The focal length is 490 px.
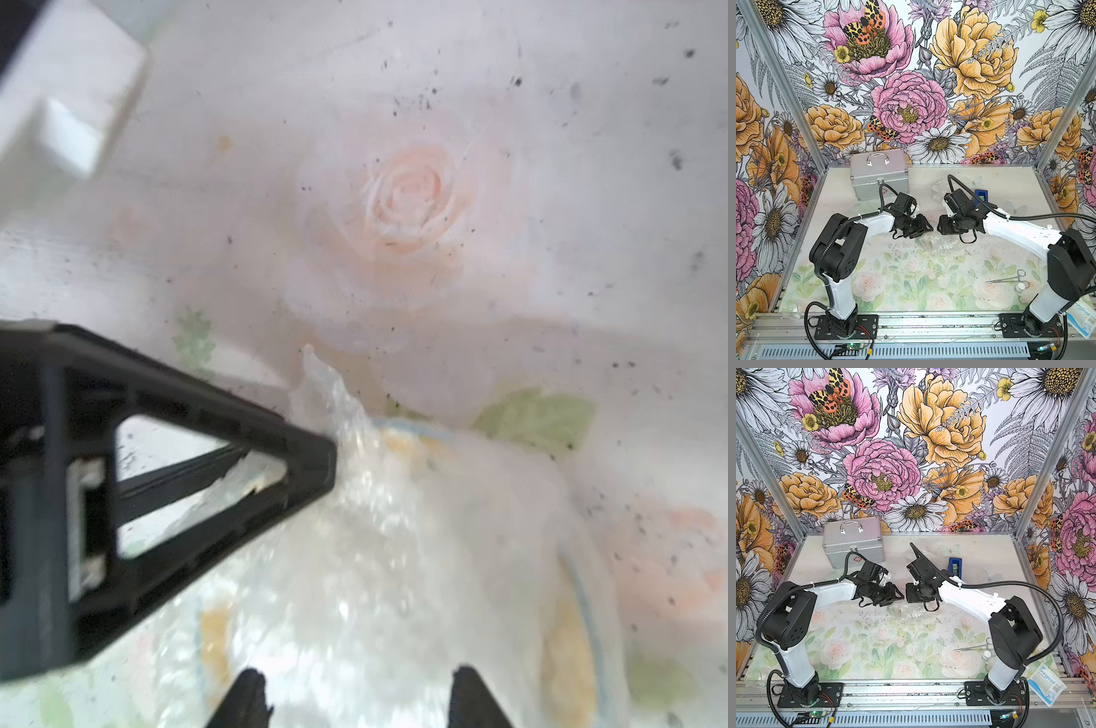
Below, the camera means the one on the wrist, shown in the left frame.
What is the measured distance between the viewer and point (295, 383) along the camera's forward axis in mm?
202

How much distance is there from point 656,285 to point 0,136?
0.604 feet

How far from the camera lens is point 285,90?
0.204 metres

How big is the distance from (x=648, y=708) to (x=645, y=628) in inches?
1.01

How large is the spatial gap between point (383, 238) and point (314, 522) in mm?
100

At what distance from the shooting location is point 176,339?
221mm

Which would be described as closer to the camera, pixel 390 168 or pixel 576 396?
pixel 576 396

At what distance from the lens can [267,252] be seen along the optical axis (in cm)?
20.7

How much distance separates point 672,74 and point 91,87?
0.551 feet

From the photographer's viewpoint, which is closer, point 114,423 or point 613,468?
point 114,423

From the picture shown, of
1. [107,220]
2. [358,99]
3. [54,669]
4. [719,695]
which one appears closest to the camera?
[54,669]

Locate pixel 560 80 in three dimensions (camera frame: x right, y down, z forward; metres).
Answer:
(0.065, -0.087, 0.172)

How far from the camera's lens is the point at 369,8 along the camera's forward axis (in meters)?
0.194

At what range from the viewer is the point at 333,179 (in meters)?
0.198

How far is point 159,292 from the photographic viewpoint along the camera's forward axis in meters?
0.224

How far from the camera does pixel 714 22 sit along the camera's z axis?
15.9 centimetres

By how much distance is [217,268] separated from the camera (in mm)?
214

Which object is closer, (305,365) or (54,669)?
(54,669)

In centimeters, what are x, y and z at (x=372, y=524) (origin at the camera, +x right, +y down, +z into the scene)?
(0.3, 4.7, 15.0)

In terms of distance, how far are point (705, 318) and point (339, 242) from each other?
0.413 feet

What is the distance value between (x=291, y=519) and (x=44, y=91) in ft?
0.408

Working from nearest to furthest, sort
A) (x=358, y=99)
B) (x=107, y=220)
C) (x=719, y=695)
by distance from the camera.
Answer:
(x=719, y=695) < (x=358, y=99) < (x=107, y=220)

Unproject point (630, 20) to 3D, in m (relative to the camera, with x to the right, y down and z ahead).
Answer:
(0.084, -0.101, 0.166)
